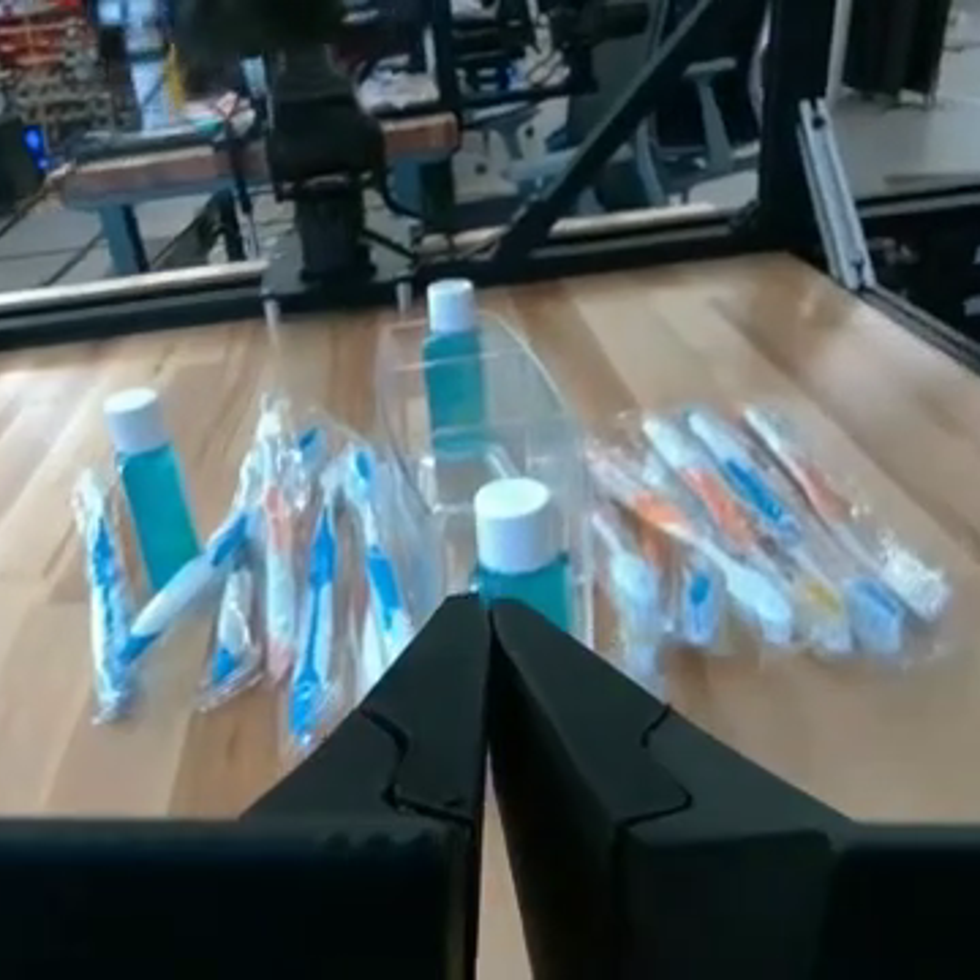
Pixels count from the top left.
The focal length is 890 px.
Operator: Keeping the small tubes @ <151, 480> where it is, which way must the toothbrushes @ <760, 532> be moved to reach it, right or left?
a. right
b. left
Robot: b.
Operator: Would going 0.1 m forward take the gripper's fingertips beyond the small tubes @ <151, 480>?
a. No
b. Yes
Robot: a.
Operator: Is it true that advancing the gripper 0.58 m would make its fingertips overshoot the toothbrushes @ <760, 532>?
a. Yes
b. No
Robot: a.
